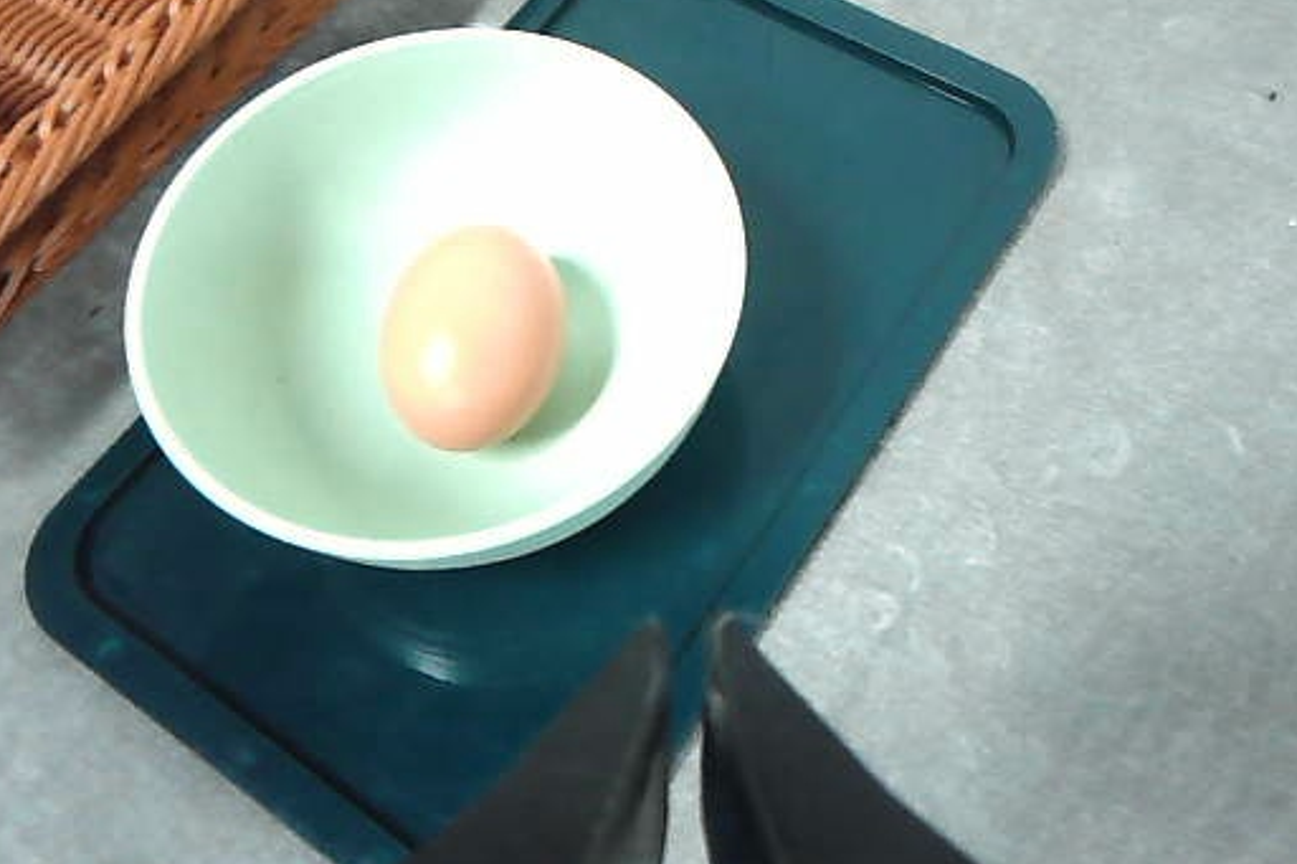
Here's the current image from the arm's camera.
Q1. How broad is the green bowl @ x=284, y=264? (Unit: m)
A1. 0.130

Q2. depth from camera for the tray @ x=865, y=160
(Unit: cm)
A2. 32.4

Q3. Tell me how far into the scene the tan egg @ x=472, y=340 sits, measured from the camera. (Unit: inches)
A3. 10.3

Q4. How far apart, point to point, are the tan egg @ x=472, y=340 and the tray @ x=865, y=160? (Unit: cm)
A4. 12.9

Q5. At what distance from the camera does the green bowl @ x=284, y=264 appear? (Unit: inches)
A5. 11.1

